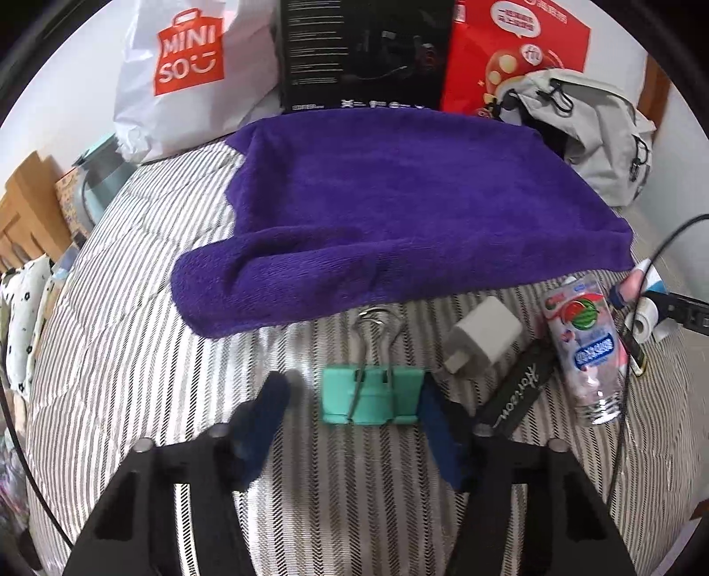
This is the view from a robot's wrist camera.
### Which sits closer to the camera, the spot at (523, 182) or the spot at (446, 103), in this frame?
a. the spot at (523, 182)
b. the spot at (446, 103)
a

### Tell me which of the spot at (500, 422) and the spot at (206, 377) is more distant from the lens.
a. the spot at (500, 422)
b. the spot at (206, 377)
b

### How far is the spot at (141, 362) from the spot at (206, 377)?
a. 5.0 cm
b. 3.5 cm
a

